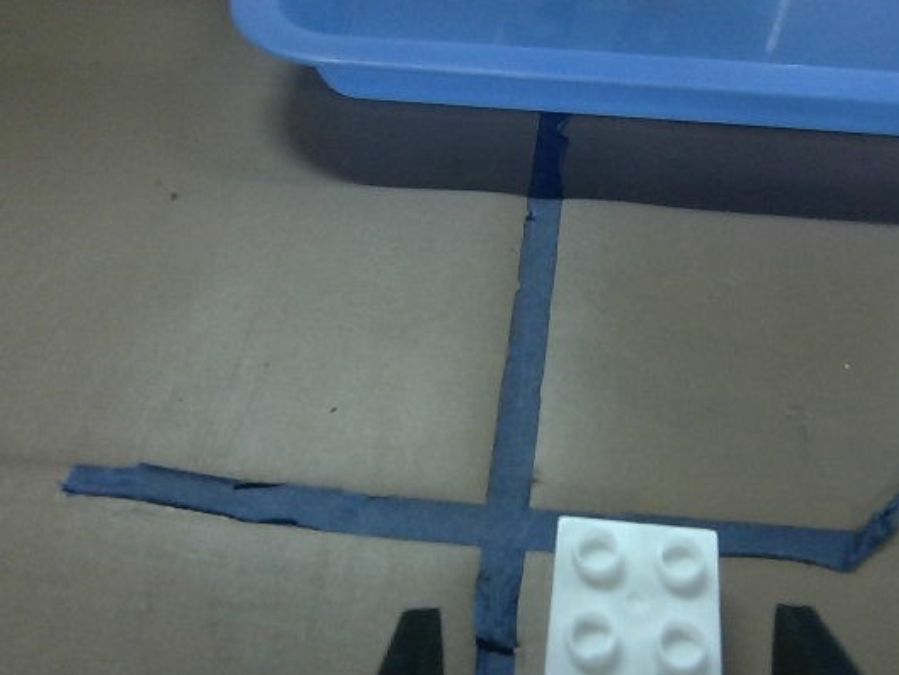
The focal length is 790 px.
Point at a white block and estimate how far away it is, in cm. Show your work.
Position in the image: (636, 616)
Edge pixels: (551, 611), (719, 626)
Span in pixels = √((719 - 551)² + (626 - 611)²) = 169 px
Real span ≈ 3.1 cm
Depth = focal length · real span / span in pixels = 790 · 3.1 / 169 = 14.5 cm
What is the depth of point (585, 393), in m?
0.20
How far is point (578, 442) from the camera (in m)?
0.19
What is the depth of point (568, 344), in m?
0.21
